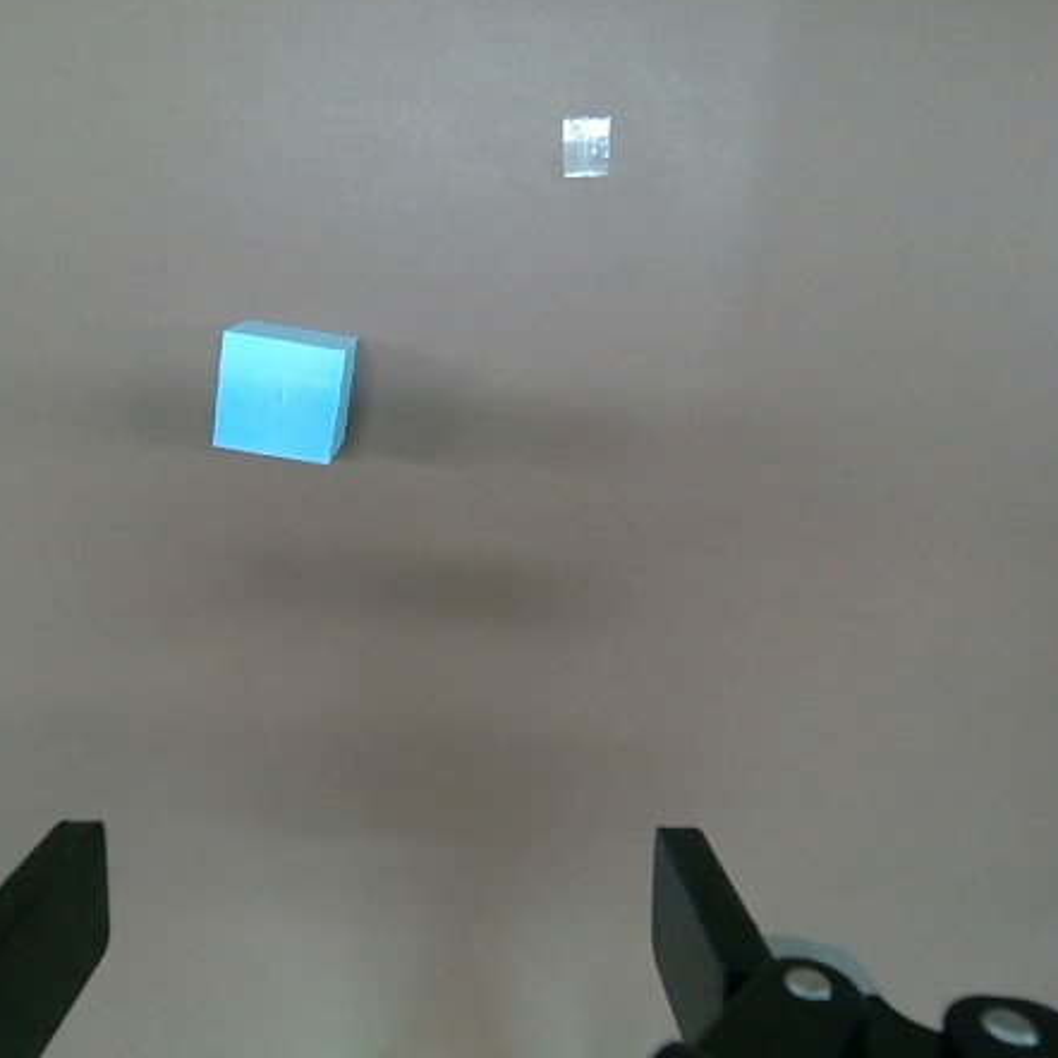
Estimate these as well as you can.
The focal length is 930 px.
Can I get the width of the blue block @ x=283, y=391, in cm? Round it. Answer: about 7 cm
